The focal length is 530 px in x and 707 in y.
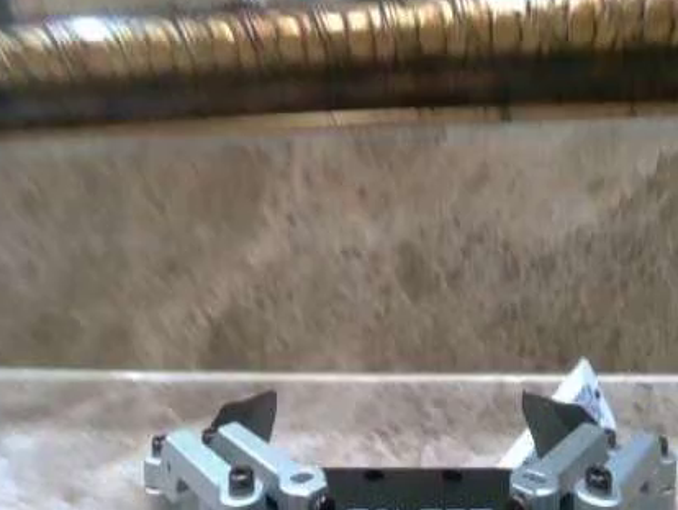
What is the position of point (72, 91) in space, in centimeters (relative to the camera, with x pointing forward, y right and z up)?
(33.2, -16.1, 7.5)

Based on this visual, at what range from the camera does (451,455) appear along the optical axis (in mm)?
288

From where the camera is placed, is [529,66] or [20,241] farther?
[20,241]

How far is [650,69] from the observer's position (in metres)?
0.277

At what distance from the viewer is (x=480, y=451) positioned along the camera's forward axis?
0.943 feet

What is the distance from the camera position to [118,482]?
29.7cm

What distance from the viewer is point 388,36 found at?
28.9 centimetres

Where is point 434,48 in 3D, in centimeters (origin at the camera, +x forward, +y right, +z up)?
(28.8, 5.3, 8.5)

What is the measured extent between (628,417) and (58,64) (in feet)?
1.202

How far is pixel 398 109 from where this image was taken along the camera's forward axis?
0.310 m

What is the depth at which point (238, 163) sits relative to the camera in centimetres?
33.4

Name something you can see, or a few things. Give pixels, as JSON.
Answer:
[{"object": "small white packet", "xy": [577, 396]}]

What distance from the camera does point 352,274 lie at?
338 mm

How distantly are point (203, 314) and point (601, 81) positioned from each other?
0.267 meters

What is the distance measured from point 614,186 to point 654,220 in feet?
0.093

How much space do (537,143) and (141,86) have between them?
0.772 ft

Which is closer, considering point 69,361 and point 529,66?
point 529,66

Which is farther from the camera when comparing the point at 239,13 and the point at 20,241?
the point at 20,241
